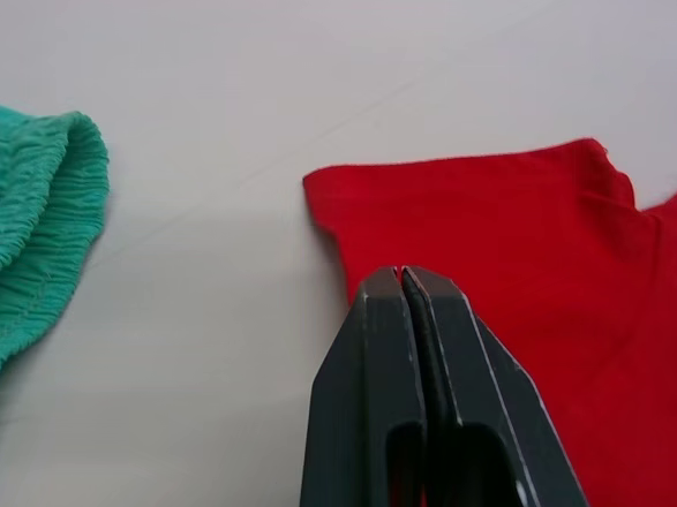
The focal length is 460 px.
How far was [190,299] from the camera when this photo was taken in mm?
138

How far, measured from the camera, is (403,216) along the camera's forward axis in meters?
0.16

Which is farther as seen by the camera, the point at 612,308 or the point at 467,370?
the point at 612,308

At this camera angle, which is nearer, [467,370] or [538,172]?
[467,370]

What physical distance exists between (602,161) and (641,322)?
0.07 metres

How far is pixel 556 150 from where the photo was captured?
0.591 ft

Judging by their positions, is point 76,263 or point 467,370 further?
point 76,263

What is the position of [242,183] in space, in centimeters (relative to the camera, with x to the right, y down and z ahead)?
(-3.6, -2.6, 17.2)

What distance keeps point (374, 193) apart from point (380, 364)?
0.370ft

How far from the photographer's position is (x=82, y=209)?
148 mm

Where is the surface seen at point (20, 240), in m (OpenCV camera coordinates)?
(-0.092, -0.004, 0.132)

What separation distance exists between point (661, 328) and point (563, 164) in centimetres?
7.1

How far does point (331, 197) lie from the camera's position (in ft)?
0.54

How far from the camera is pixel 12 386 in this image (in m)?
0.12

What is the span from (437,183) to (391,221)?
27mm

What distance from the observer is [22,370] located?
0.397 ft

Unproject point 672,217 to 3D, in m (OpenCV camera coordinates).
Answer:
(0.122, -0.013, 0.160)

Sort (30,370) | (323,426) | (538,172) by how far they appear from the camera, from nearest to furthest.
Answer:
(323,426) → (30,370) → (538,172)

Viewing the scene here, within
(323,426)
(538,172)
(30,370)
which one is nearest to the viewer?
(323,426)

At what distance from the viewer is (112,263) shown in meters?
0.15

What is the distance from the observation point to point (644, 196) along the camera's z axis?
17.3 centimetres

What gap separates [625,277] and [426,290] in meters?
0.11

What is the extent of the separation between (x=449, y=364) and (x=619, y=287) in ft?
0.36
